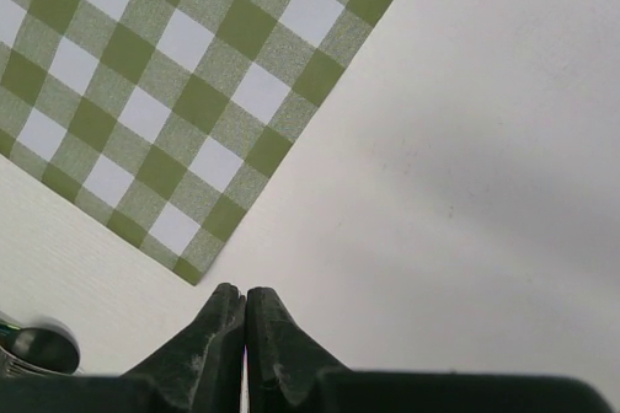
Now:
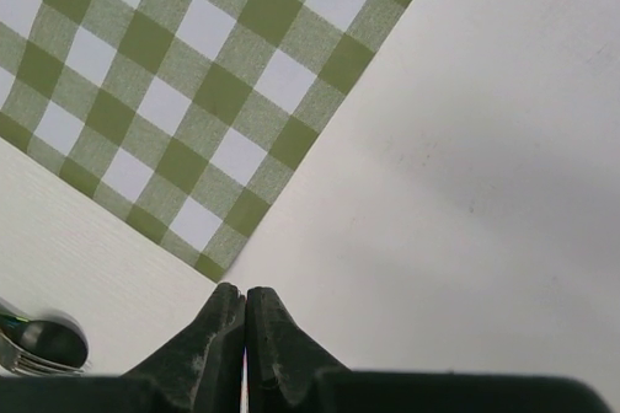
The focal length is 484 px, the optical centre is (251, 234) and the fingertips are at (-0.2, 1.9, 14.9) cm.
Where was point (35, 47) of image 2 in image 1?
[19, 55]
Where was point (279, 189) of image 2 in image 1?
[255, 196]
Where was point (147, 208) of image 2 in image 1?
[127, 213]
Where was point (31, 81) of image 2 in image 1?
[15, 89]
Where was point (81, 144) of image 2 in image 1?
[63, 150]
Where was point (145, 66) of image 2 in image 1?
[127, 77]
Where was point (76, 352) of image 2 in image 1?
[68, 358]
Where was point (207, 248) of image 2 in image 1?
[185, 252]
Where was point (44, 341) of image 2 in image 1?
[37, 348]
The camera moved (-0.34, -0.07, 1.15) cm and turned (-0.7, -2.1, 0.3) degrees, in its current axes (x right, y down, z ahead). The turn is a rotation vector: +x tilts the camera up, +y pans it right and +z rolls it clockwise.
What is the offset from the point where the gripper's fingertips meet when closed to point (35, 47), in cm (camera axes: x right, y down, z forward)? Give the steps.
In image 1: (19, 55)
Lens distortion: small
With the camera's turn undone = (19, 55) rotated by (0.7, 2.1, -0.3) degrees = (39, 52)
Parallax in y = 52 − 47 = 5 px, too small to triangulate
Depth ≈ 27.5 cm
Right of the camera ≈ -12.5 cm
Down from the camera ≈ -10.8 cm
From the fingertips = (right, down, depth) − fingertips = (-12.5, -10.8, 27.5) − (-0.2, 1.9, 14.9) = (-12.3, -12.7, 12.6) cm
Between the fingers? no
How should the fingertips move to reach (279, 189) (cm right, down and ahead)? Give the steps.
In image 1: (255, 196)
Lens distortion: small
With the camera's turn undone = (255, 196) rotated by (0.7, 2.1, -0.3) degrees = (273, 190)
Parallax in x = 273 − 279 = -6 px, too small to triangulate
Depth ≈ 27.1 cm
Right of the camera = (x − centre x) × depth / focal length = (279 − 251) × 27.1 / 484 = 1.6 cm
Down from the camera = (y − centre y) × depth / focal length = (189 − 234) × 27.1 / 484 = -2.5 cm
From the fingertips = (right, down, depth) − fingertips = (1.6, -2.5, 27.1) − (-0.2, 1.9, 14.9) = (1.8, -4.4, 12.2) cm
Between the fingers? no
